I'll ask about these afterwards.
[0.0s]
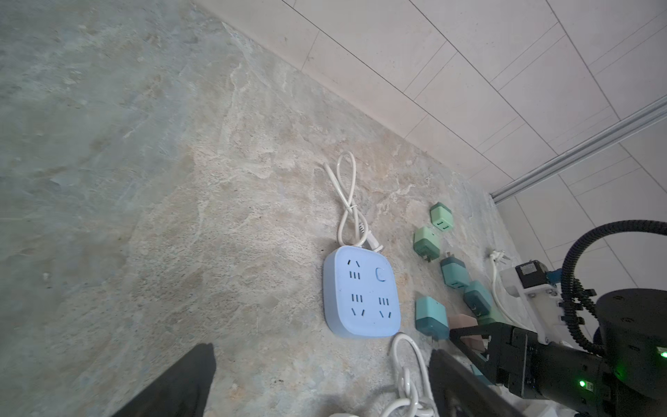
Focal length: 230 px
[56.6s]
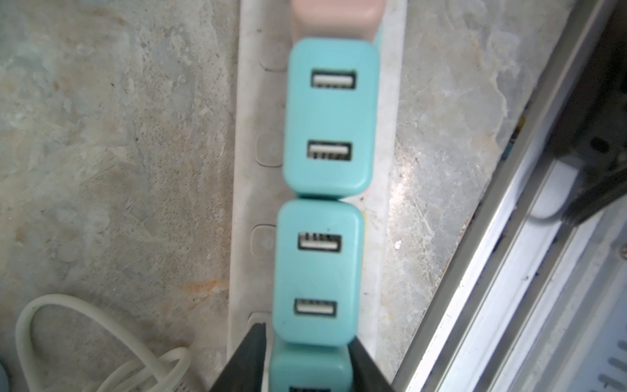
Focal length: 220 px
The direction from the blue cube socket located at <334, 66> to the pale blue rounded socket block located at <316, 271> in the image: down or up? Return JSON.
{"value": "down"}
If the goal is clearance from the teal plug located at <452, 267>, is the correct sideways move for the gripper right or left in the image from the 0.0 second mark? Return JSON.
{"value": "left"}
